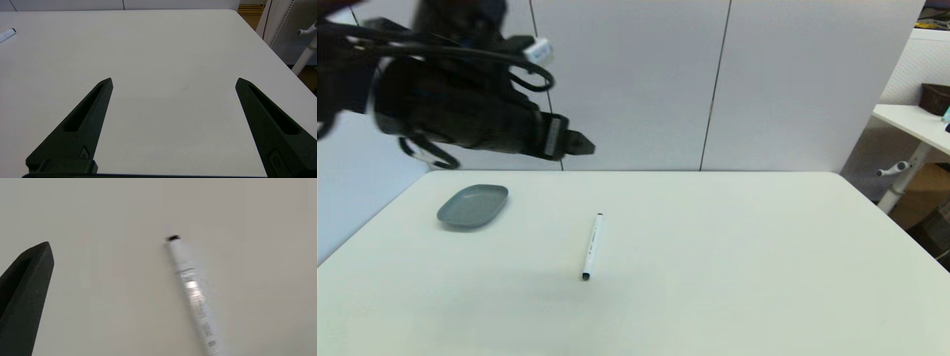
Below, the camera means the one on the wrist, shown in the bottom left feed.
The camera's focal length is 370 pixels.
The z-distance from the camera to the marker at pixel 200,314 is 0.350 m.
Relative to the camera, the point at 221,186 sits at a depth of 0.385 m.
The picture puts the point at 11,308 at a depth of 0.088 m.
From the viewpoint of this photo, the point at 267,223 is 0.373 m away.
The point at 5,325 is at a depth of 0.082 m.
